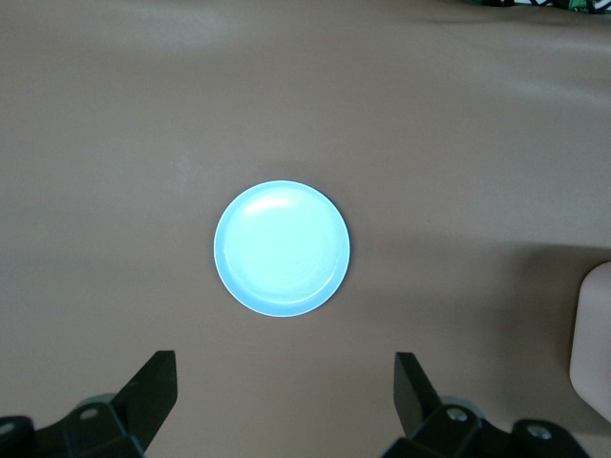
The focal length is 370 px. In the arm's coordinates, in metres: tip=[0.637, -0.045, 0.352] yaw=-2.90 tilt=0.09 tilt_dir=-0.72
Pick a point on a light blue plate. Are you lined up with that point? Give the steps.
Light blue plate: pixel (281, 239)
Spot straight below the gripper: (314, 273)
Offset right in the image ~ -0.046 m
Offset up in the image ~ 0.050 m
Image right, in the arm's axes = (cos(yaw), sin(yaw)) = (cos(-2.90), sin(-2.90)) = (-0.971, -0.239)
Image up, in the arm's axes = (-sin(yaw), cos(yaw)) = (0.239, -0.971)
Move = offset right * image right + offset up * image up = -0.046 * (-0.971, -0.239) + 0.050 * (0.239, -0.971) = (0.057, -0.038) m
Target = tip + move = (0.637, -0.045) + (0.057, -0.038) = (0.694, -0.083) m
Length of the move = sqrt(0.057**2 + (-0.038)**2) = 0.069 m
Lined up (within 0.02 m)? 0.069 >= 0.02, so no
